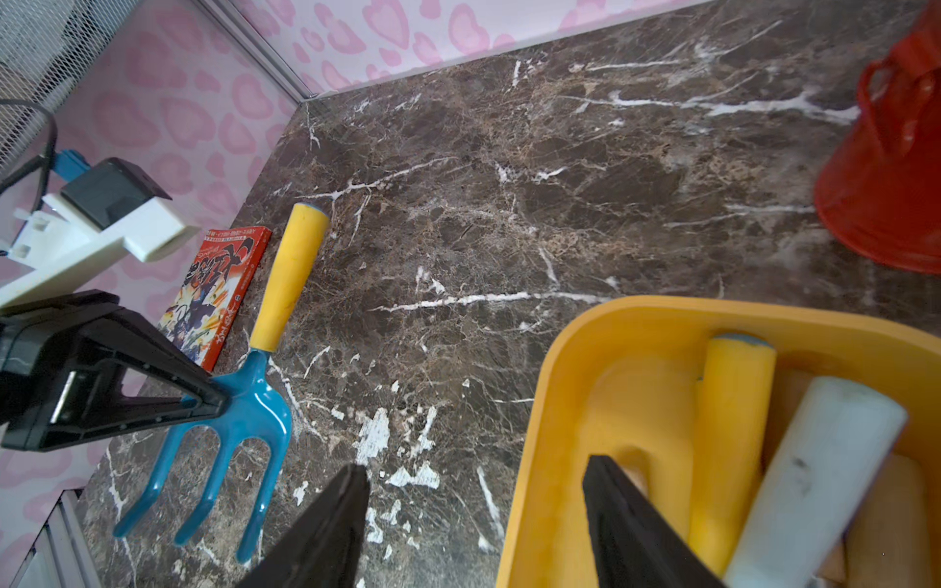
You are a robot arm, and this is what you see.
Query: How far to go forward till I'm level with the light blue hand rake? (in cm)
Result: 10.2 cm
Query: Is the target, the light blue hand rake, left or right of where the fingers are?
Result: Left
